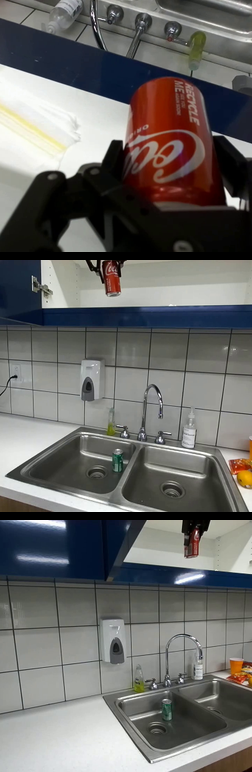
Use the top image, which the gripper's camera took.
From the image, the width of the can near (x=164, y=105) is estimated at 5.2 cm.
Weighing the yellow strip near (x=12, y=115) against the can near (x=164, y=105) for camera distance, the nearer is the can.
